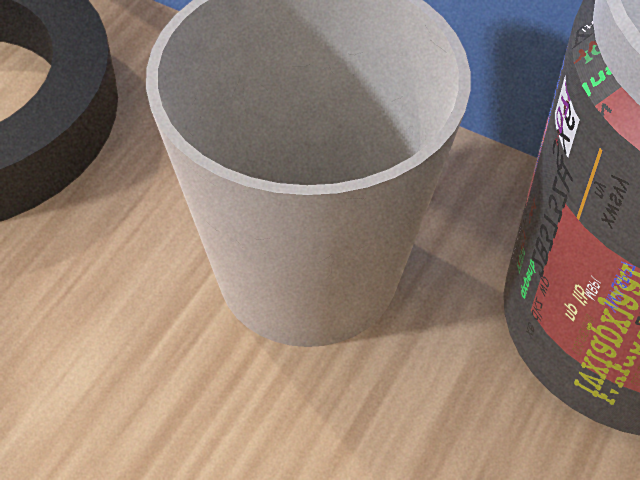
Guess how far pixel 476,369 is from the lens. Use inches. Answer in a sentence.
It's roughly 12.5 inches from the lens.
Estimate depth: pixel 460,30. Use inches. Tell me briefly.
Around 13.6 inches.
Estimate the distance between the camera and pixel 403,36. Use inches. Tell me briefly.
11.6 inches, roughly.
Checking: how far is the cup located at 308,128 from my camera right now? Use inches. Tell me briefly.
13.0 inches, roughly.
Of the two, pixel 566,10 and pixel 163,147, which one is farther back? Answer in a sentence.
Pixel 163,147 is further.
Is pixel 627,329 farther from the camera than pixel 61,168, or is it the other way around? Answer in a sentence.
Pixel 61,168 lies farther out.
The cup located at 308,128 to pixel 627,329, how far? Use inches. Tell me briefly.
Best guess: 4.8 inches.
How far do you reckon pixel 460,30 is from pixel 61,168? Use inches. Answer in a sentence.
It comes to 5.6 inches.
